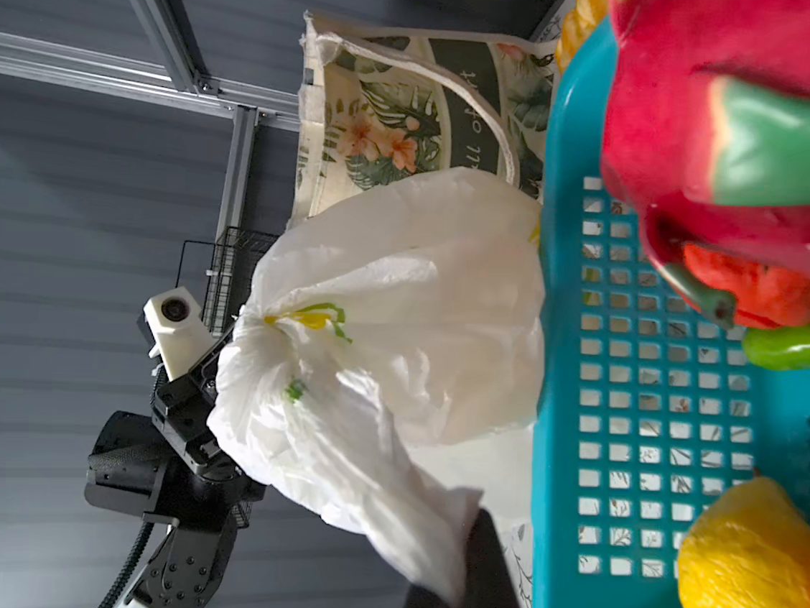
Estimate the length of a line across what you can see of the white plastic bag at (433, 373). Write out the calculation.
Actual span ~ 13.0 cm
Endpoints: (249, 298), (534, 415)
Apparent span = sqrt((534 - 249)**2 + (415 - 298)**2) = 308 px
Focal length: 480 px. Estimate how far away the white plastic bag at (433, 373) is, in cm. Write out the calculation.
Depth = focal length * actual span / apparent span = 480 * 13.0 / 308 = 20.3 cm
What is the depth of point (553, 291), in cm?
22.5
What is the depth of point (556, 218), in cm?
23.1
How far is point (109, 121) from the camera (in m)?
0.776
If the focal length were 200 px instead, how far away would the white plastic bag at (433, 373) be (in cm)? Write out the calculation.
Depth = focal length * actual span / apparent span = 200 * 13.0 / 308 = 8.4 cm
